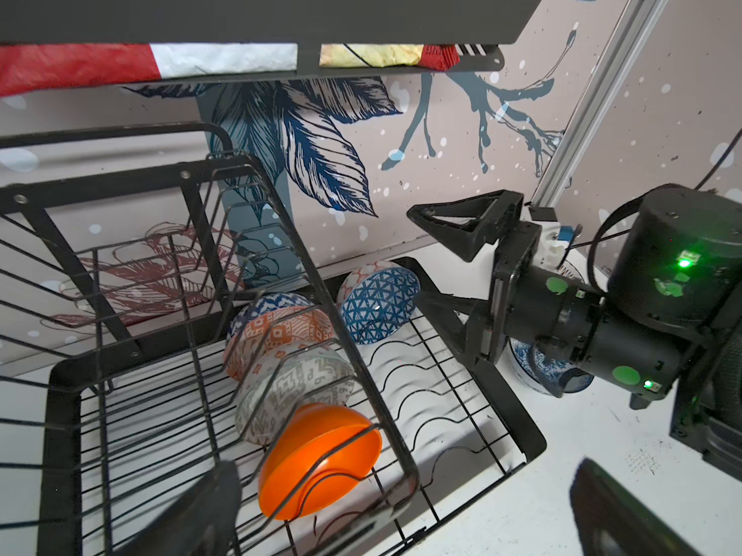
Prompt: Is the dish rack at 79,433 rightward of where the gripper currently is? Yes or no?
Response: no

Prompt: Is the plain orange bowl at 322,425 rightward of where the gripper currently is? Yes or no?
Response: no

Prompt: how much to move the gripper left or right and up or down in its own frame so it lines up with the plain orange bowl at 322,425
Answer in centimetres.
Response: 6.5 to the left; 14.2 down

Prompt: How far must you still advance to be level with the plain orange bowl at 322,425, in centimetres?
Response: 14.4

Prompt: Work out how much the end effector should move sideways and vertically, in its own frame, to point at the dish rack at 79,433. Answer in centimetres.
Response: 30.9 to the left; 18.3 down

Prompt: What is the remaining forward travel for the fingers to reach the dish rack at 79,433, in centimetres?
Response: 17.4

